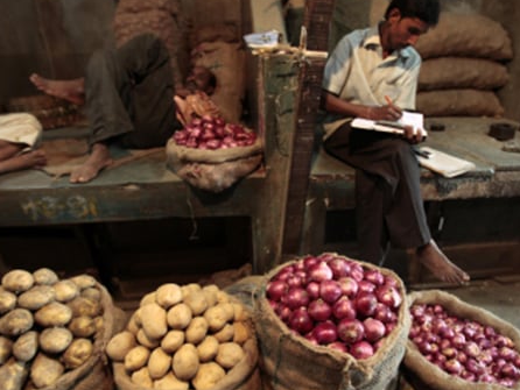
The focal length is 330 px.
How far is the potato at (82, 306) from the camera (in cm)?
160.2
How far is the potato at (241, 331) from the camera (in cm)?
165.8
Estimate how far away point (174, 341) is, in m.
1.462
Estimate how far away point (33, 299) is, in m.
1.486
